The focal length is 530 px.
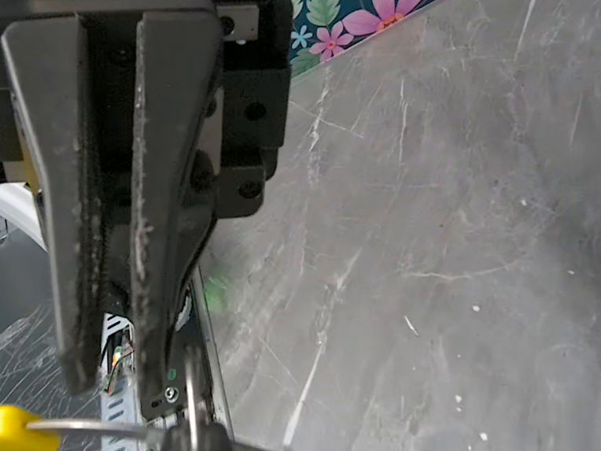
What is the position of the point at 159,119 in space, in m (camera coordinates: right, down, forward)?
(-0.032, -0.023, 0.115)

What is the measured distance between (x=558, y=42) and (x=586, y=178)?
0.571 ft

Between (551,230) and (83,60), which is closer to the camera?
(83,60)

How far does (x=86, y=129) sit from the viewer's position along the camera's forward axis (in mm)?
111

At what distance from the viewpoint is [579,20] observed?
2.007ft

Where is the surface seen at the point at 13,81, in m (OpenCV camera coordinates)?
(-0.066, -0.031, 0.110)

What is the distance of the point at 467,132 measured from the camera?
574 millimetres

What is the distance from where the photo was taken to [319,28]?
763mm

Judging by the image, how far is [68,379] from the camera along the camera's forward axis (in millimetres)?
98

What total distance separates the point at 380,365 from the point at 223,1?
14.54 inches

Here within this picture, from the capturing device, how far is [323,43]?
78.3cm

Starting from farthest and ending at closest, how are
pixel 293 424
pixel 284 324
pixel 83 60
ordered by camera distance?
pixel 284 324
pixel 293 424
pixel 83 60

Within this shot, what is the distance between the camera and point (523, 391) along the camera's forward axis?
43.2 cm

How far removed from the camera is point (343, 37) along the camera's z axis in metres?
0.786

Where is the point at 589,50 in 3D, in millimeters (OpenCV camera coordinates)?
(280, -169, 583)

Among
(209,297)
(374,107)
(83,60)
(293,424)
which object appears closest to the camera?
(83,60)

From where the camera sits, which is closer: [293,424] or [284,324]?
[293,424]

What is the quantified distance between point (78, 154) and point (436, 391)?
1.287 feet

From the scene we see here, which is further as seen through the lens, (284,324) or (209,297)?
(209,297)

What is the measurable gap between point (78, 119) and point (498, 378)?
399 mm

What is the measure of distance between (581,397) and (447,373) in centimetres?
8.2

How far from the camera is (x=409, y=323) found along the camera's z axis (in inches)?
19.00

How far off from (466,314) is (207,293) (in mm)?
245
